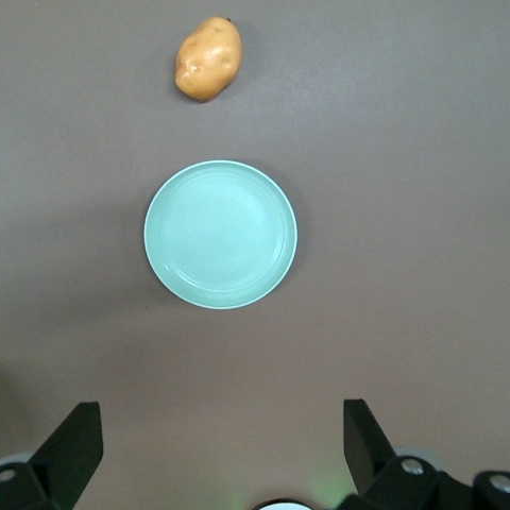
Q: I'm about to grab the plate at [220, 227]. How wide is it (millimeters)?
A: 197 mm
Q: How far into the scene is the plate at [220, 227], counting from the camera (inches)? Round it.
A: 21 in
